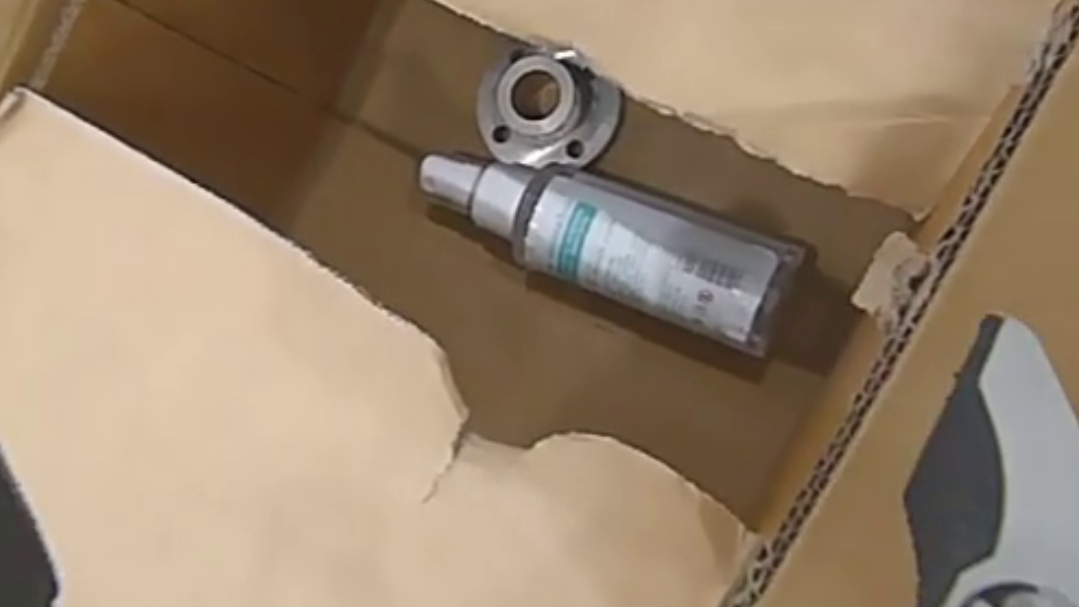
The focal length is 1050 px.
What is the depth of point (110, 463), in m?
0.27
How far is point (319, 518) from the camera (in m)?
0.25
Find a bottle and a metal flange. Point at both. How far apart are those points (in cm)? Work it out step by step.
Bottle: at (619, 256), depth ≈ 35.6 cm
Metal flange: at (536, 101), depth ≈ 40.4 cm
Offset across the image ≈ 6.5 cm
Depth offset = 40.4 − 35.6 = 4.8 cm
Straight-line distance = √(offset across the image² + depth offset²) = √(6.5² + 4.8²) = 8.1 cm
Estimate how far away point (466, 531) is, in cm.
23.9
